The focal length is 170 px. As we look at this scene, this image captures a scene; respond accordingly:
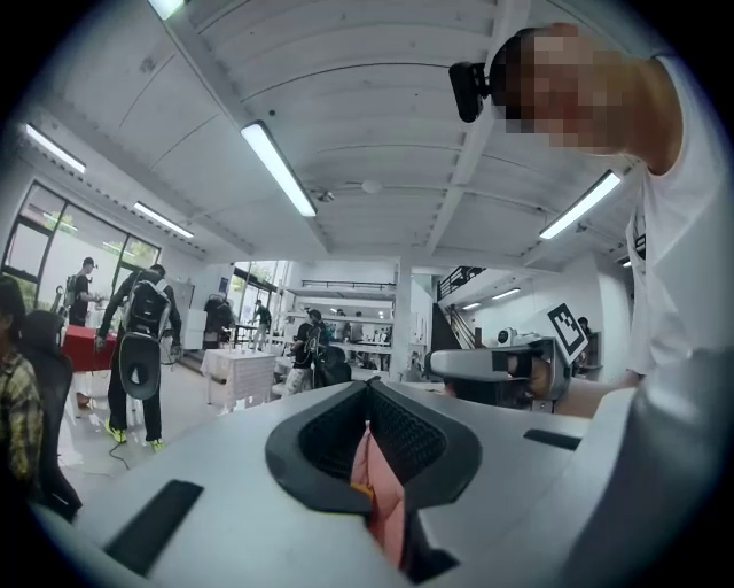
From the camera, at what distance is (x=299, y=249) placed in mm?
3440

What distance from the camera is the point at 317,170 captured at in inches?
64.63

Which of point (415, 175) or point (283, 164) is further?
point (415, 175)

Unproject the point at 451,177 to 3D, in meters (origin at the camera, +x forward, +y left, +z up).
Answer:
(1.567, -0.917, 1.290)

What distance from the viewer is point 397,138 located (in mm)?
1232

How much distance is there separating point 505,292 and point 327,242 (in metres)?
4.822

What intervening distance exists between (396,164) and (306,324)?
85.38 inches

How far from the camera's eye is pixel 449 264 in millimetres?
2979

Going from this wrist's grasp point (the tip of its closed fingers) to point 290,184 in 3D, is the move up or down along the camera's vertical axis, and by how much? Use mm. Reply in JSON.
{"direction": "up", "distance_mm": 1119}

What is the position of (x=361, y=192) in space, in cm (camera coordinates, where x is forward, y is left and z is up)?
(195.3, 6.5, 127.4)

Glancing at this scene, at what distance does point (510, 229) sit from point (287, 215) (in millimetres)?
3483

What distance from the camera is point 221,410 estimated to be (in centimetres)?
161.7

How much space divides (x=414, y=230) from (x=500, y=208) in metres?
1.298

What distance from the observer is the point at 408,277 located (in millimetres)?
2930

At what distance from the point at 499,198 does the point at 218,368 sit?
404.8 cm

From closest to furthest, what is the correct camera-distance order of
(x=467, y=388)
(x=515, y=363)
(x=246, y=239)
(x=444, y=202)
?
(x=515, y=363), (x=467, y=388), (x=444, y=202), (x=246, y=239)

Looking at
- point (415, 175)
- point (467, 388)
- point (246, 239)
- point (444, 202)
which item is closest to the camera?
point (467, 388)

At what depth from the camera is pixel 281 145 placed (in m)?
1.289

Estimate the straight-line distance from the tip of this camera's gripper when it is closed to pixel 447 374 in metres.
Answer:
0.078

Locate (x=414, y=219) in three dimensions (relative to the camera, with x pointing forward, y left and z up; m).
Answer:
(2.392, -0.700, 1.118)

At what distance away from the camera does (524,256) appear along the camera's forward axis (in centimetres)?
264.8

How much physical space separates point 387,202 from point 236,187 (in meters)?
2.045

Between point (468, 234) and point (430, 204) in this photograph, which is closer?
point (430, 204)

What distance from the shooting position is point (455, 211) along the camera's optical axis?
206.9 cm

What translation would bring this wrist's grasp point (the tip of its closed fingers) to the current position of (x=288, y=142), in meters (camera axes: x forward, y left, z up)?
(1.167, 0.774, 1.541)

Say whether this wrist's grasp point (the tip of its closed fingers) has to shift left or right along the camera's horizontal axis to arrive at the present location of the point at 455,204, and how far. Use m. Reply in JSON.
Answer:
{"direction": "right", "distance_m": 1.009}

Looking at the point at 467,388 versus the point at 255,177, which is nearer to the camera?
the point at 467,388
